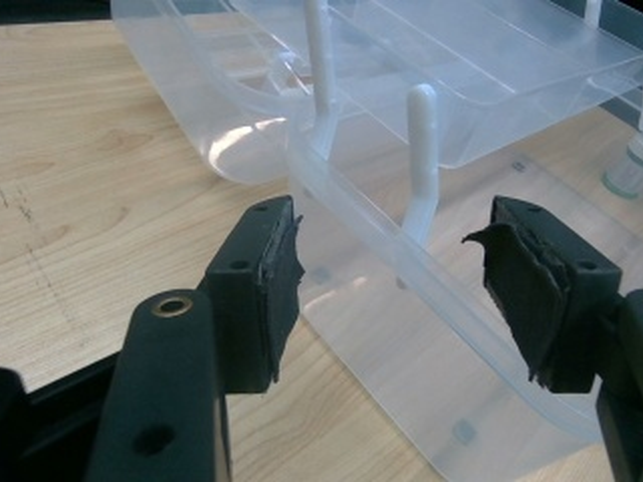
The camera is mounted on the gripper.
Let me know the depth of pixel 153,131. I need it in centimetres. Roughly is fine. 34
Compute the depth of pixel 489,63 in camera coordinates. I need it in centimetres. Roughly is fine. 24
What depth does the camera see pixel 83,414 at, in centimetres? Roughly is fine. 7
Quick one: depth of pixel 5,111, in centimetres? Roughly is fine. 32
